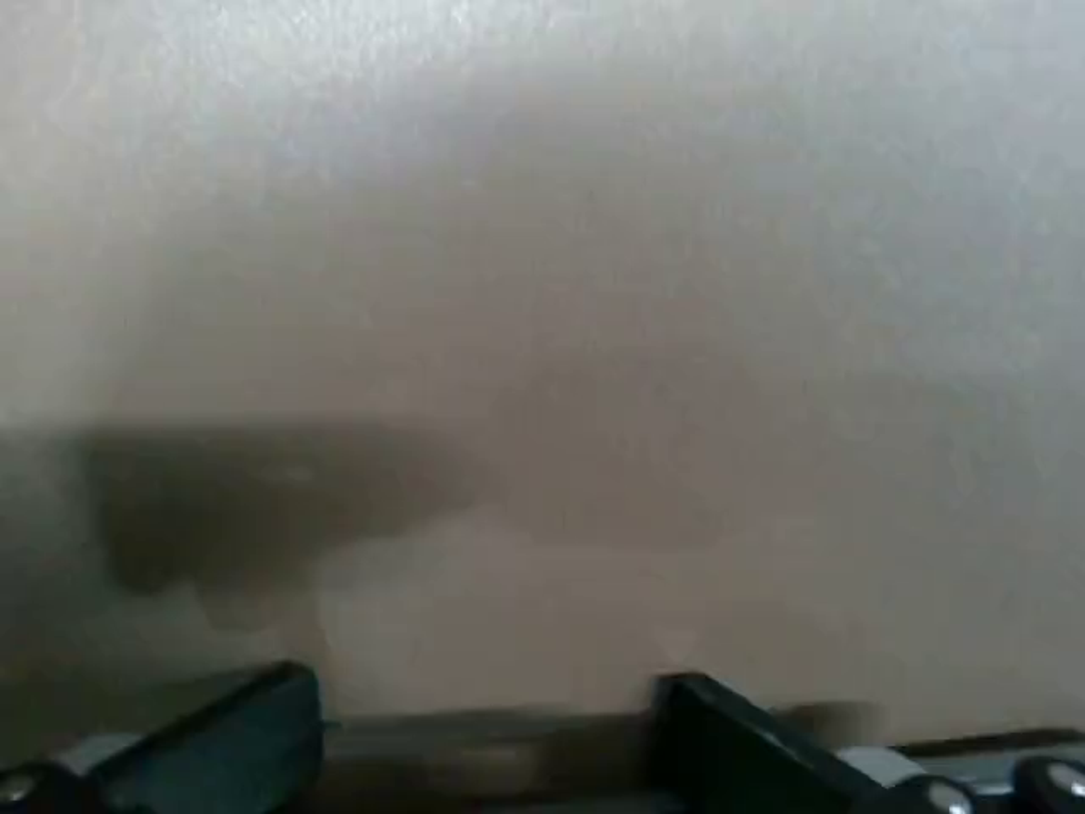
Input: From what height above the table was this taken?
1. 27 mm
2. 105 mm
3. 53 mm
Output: 2
